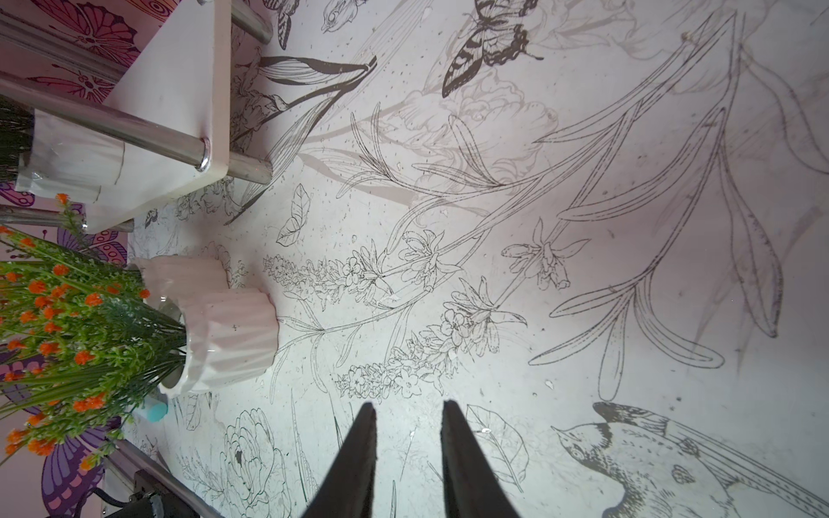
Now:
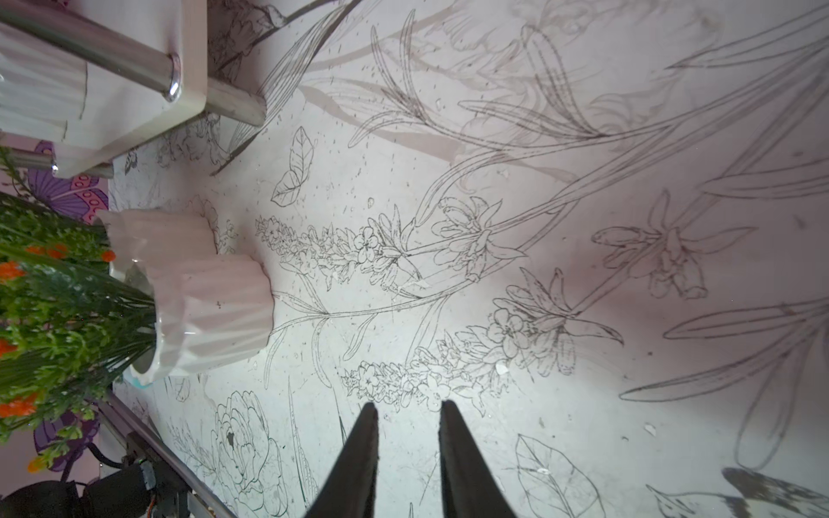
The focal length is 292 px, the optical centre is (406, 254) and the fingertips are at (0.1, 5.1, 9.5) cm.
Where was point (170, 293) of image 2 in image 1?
[197, 318]
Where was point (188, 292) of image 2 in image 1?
[211, 318]
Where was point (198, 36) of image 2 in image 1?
[223, 122]
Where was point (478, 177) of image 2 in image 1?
[428, 215]
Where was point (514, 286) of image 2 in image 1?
[456, 292]
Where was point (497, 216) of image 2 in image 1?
[442, 242]
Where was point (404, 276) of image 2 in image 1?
[381, 293]
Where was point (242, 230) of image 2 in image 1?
[252, 268]
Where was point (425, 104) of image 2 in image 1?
[390, 166]
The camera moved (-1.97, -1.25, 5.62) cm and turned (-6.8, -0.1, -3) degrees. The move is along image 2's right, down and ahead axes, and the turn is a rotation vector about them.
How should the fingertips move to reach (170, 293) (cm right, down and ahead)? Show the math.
Same point in image 1: (197, 318)
Lens distortion: small
Without the rotation = (197, 318) rotated by (6.8, 0.1, 3) degrees = (199, 272)
Disparity in x = 199 − 170 = 29 px
Pixels from centre = 199 − 406 = -207 px
Depth = (focal length × move right − pixels from centre × move ahead) ÷ disparity = (292 × (-1.97) − (-207) × 5.62) ÷ 29 = (-575.24 − (-1163.34)) ÷ 29 = 588.1 ÷ 29 = 20.3 cm
Right of the camera = (x − centre x) × depth ÷ focal length = (170 − 406) × 20.3 ÷ 292 = -16.4 cm
Down from the camera = (y − centre y) × depth ÷ focal length = (293 − 254) × 20.3 ÷ 292 = 2.7 cm
From the fingertips = (right, down, depth) − fingertips = (-16.4, 2.7, 20.3) − (0.1, 5.1, 9.5) = (-16.5, -2.4, 10.8) cm
Between the fingers? no
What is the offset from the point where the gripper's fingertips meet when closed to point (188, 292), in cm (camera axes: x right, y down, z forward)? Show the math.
Same point in image 1: (211, 318)
Lens distortion: small
Without the rotation = (211, 318) rotated by (6.8, 0.1, 3) degrees = (213, 272)
Disparity in x = 213 − 188 = 25 px
Pixels from centre = 213 − 406 = -193 px
Depth = (focal length × move right − pixels from centre × move ahead) ÷ disparity = (292 × (-1.97) − (-193) × 5.62) ÷ 25 = (-575.24 − (-1084.66)) ÷ 25 = 509.42 ÷ 25 = 20.4 cm
Right of the camera = (x − centre x) × depth ÷ focal length = (188 − 406) × 20.4 ÷ 292 = -15.2 cm
Down from the camera = (y − centre y) × depth ÷ focal length = (292 − 254) × 20.4 ÷ 292 = 2.7 cm
From the fingertips = (right, down, depth) − fingertips = (-15.2, 2.7, 20.4) − (0.1, 5.1, 9.5) = (-15.3, -2.4, 10.9) cm
Between the fingers? no
